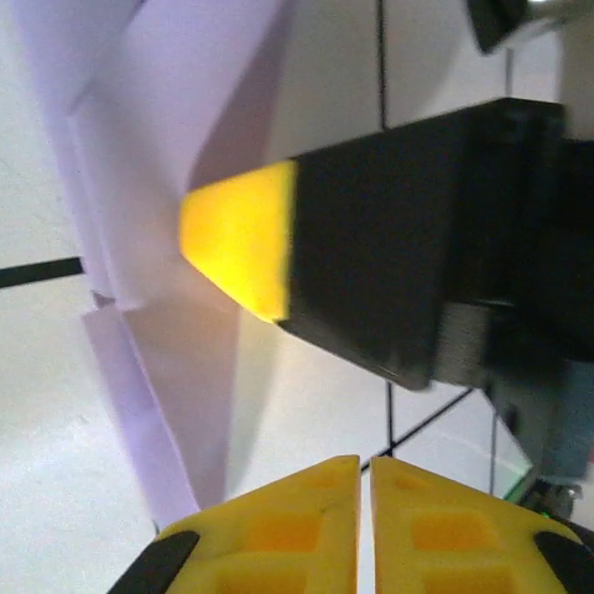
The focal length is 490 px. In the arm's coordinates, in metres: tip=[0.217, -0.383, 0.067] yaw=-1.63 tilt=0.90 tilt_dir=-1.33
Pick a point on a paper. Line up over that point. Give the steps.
Paper: pixel (149, 149)
Spot straight below the gripper: (188, 394)
Error right in the image ≈ -0.006 m
Error up in the image ≈ 0.063 m
Image right, in the arm's axes = (cos(yaw), sin(yaw)) = (cos(-1.63), sin(-1.63)) = (-0.059, -0.998)
Image up, in the arm's axes = (-sin(yaw), cos(yaw)) = (0.998, -0.059)
Move = error right · image right + error up · image up = -0.006 · (-0.059, -0.998) + 0.063 · (0.998, -0.059) = (0.063, 0.002) m
New position = tip + move = (0.217, -0.383) + (0.063, 0.002) = (0.280, -0.381) m
Length of the move = √(0.063² + 0.002²) = 0.063 m
Already lined up (within 0.02 m)? 0.063 ≥ 0.02, so no
